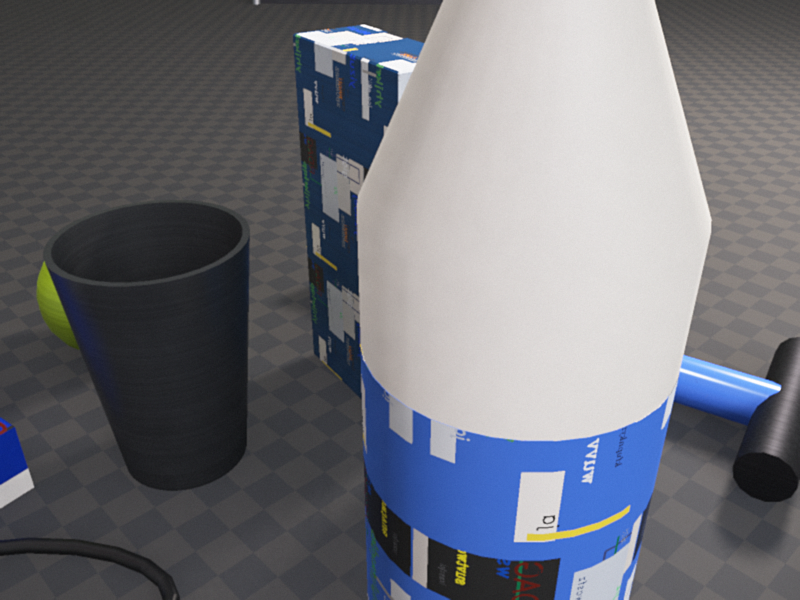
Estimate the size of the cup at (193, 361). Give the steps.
Real size ≈ 13.0 cm
Endpoints: (131, 204), (235, 465)
Size in the image = √((235 − 131)² + (465 − 204)²) = 281 px
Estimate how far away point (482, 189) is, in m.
0.14
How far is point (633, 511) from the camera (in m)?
0.18
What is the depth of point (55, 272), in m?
0.29
